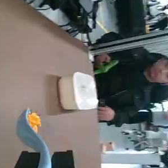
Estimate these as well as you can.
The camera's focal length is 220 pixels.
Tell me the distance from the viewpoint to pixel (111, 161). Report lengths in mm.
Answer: ~2541 millimetres
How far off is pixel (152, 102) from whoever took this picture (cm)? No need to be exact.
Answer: ~163 centimetres
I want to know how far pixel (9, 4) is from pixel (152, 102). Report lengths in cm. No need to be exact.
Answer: ~135 centimetres
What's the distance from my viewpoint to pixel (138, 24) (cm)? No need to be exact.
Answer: ~619 centimetres
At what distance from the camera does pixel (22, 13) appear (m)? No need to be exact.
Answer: ~0.55 metres
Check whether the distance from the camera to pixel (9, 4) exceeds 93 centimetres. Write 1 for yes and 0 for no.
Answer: 0
